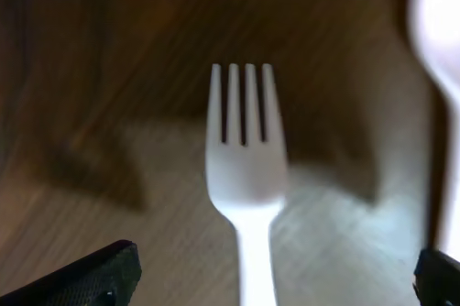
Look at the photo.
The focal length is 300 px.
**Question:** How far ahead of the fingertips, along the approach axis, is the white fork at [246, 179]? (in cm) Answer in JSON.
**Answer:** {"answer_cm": 1.2}

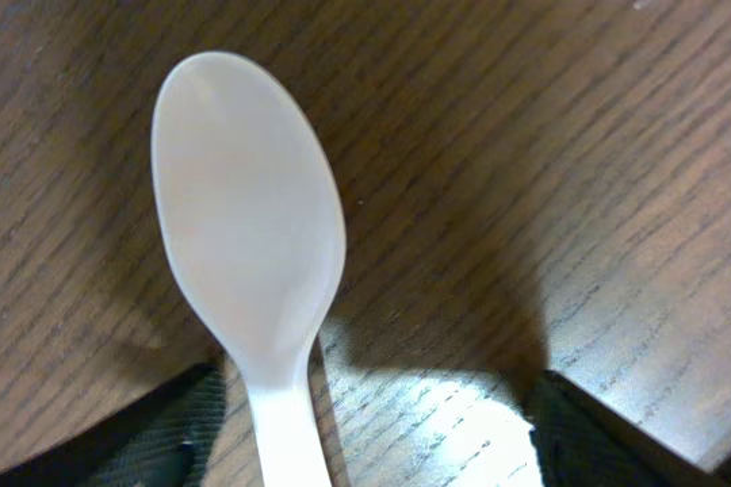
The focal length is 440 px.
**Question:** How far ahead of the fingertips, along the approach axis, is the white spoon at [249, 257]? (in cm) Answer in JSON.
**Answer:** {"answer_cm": 0.6}

